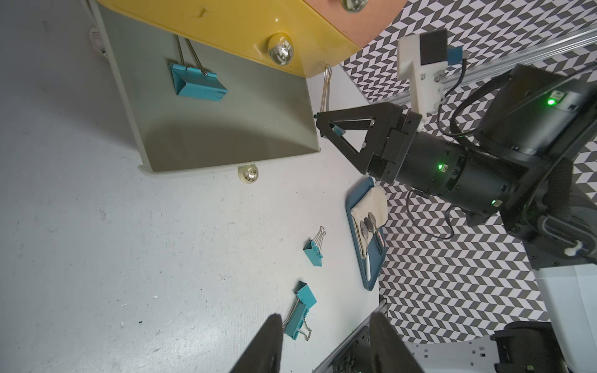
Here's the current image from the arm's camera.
Tell me if the teal binder clip seen at x=305, y=299 is further right than the fingers.
=> No
Would the hand remain short of the teal binder clip seen at x=305, y=299 following a 40 centimeters forward move along its axis?
=> No
